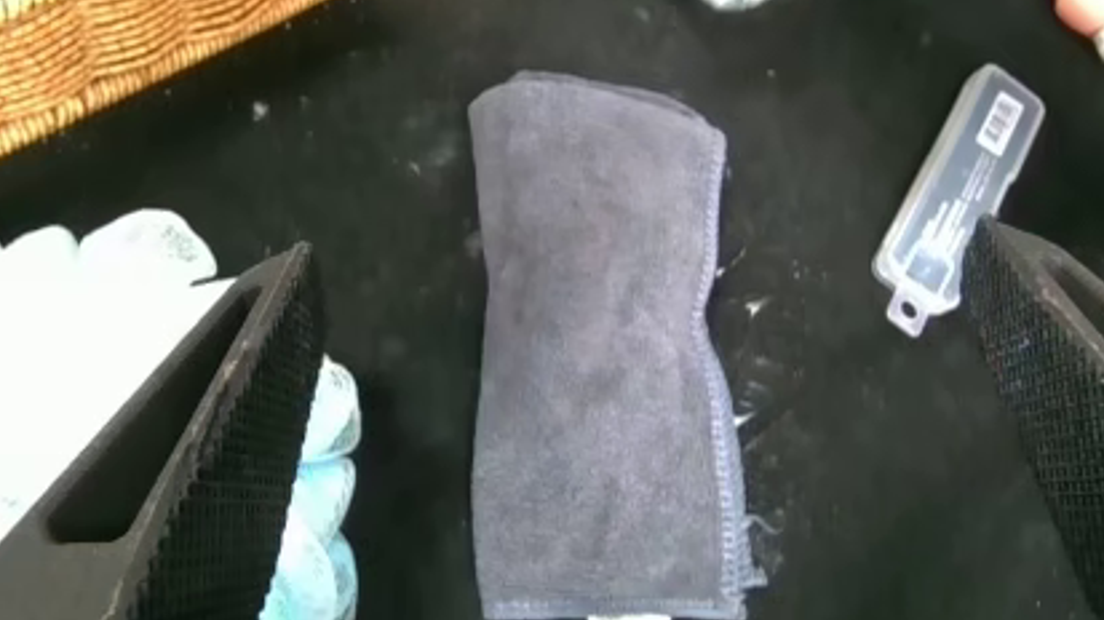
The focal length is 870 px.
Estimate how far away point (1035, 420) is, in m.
0.10
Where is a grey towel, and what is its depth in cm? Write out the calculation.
Pixel: (605, 450)
Edge pixels: (613, 88), (616, 612)
Size in pixels = sqrt((616 - 613)^2 + (612 - 88)^2) = 524 px
Real size ≈ 17.1 cm
Distance = focal length * real size / size in pixels = 870 * 17.1 / 524 = 28.4 cm
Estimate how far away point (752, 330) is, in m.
0.33
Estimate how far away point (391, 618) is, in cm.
26.0
